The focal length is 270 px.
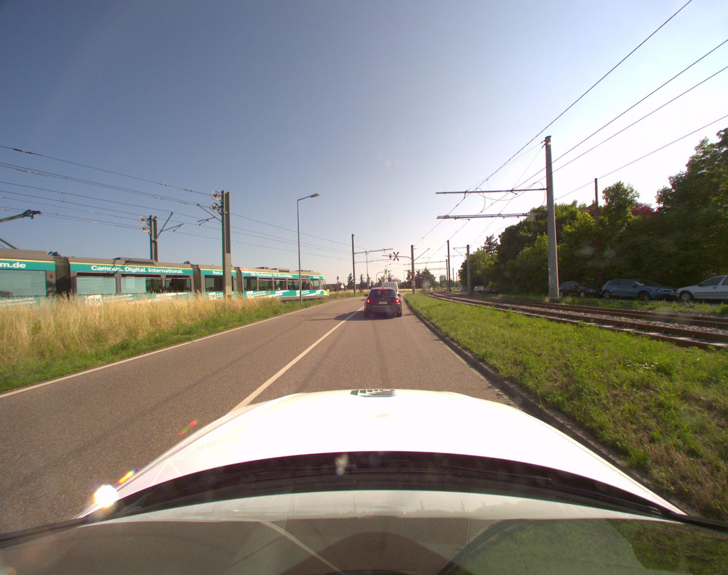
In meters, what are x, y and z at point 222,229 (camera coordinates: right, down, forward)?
(-8.81, -3.36, 16.41)

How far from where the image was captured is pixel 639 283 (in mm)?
17817

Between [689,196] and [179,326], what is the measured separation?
3550 centimetres

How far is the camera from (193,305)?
11.7m

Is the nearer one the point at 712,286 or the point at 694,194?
the point at 712,286

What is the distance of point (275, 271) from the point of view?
26.7m

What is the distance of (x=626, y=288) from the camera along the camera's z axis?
1849 centimetres

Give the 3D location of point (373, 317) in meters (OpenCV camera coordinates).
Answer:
(0.20, 1.51, 13.40)

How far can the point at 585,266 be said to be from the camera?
2550 centimetres

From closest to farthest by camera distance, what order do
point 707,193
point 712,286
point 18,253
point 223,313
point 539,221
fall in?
point 223,313 < point 18,253 < point 712,286 < point 707,193 < point 539,221

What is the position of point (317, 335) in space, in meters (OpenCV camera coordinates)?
(-1.60, 1.54, 8.48)

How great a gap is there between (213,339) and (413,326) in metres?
6.72

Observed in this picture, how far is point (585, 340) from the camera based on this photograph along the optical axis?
15.6 feet

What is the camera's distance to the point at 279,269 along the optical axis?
90.7 ft

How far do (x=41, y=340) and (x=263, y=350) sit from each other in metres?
5.15

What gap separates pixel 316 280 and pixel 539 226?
33201 mm

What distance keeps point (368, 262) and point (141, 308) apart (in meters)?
37.4

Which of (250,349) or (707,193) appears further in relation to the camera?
(707,193)

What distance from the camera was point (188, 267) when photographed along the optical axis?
19.5 metres

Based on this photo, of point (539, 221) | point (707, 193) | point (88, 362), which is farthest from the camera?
point (539, 221)

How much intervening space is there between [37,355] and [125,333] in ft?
7.09

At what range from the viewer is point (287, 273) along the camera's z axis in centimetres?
2802

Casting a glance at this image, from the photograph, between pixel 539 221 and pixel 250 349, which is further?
pixel 539 221
